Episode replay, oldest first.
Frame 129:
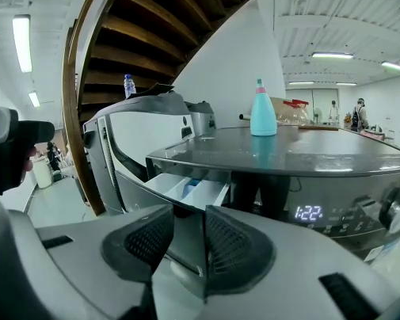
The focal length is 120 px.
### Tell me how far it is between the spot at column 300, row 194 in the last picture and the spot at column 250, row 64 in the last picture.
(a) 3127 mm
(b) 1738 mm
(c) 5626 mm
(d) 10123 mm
b

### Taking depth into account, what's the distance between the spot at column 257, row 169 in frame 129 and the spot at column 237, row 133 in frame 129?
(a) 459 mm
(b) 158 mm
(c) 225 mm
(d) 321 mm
d

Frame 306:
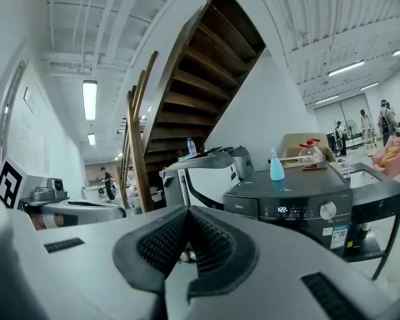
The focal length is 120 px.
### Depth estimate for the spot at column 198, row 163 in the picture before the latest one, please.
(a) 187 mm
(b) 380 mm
a

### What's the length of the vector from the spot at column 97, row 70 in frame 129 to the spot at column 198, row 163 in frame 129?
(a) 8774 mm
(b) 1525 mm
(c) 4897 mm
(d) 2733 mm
b

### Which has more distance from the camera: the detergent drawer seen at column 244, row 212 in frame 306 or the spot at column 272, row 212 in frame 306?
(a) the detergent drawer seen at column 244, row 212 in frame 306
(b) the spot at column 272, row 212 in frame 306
a

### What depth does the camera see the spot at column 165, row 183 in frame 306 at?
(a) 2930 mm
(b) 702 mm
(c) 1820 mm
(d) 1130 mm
d

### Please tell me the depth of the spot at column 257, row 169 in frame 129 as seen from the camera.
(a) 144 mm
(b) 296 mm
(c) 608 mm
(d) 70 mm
a

